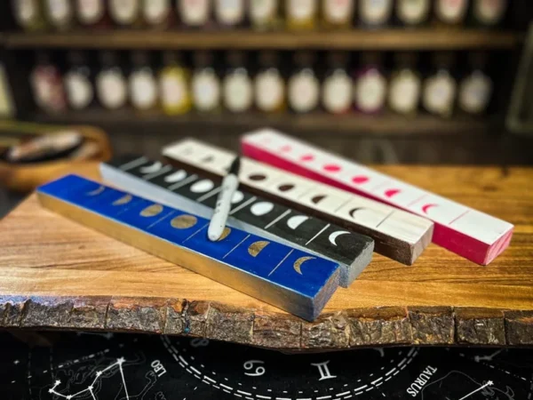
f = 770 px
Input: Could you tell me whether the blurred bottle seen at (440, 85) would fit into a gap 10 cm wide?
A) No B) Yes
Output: B) Yes
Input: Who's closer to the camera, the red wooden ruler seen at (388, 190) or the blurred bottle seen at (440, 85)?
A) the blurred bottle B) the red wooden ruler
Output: B) the red wooden ruler
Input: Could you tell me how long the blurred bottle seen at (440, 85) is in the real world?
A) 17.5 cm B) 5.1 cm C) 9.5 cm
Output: C) 9.5 cm
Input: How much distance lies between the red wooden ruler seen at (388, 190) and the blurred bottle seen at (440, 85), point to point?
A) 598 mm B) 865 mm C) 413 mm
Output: C) 413 mm
